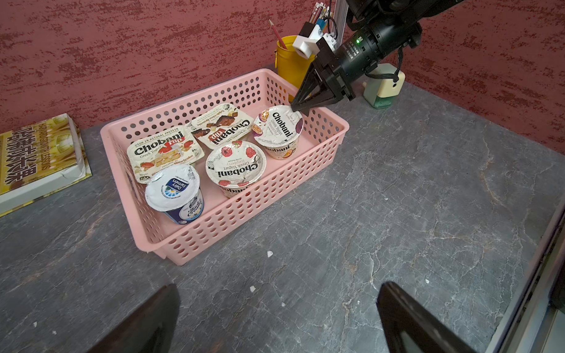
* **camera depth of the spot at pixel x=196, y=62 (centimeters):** 54.8
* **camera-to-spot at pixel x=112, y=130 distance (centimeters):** 34.1
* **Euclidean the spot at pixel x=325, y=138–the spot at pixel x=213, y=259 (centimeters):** 27.7
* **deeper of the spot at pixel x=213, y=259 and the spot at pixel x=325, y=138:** spot at pixel x=325, y=138
